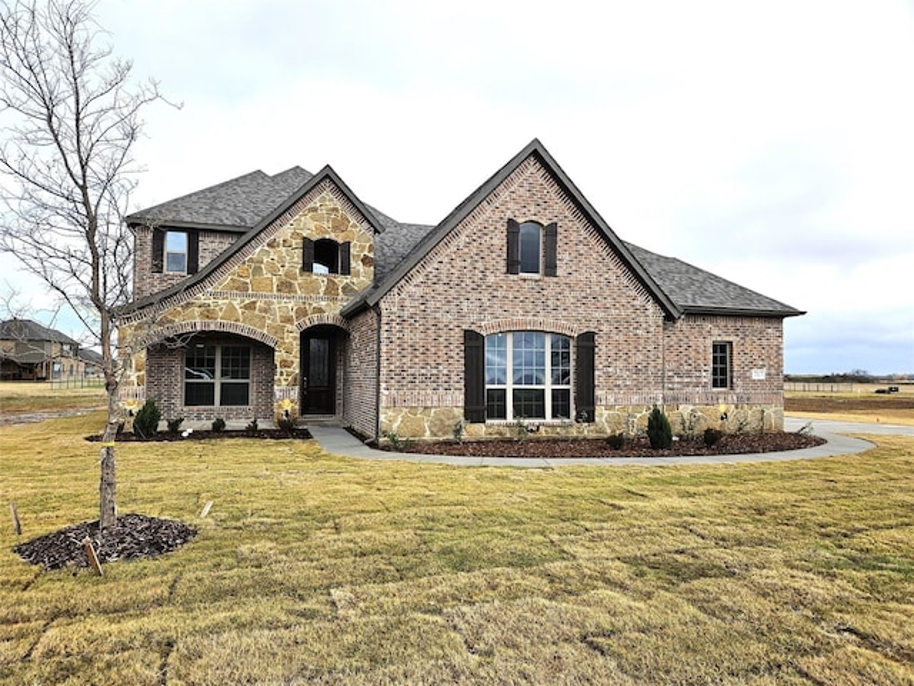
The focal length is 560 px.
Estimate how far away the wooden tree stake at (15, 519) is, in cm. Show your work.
Edge pixels: (12, 502), (18, 535)
Real size ≈ 36.2 cm
Size in the image = √((18 − 12)² + (535 − 502)²) = 34 px
Depth = focal length × real size ÷ size in the image = 560 × 36.2 ÷ 34 = 596.2 cm
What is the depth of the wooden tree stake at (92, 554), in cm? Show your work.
Edge pixels: (85, 537), (99, 576)
Real size ≈ 35.4 cm
Size in the image = √((99 − 85)² + (576 − 537)²) = 41 px
Depth = focal length × real size ÷ size in the image = 560 × 35.4 ÷ 41 = 483.5 cm
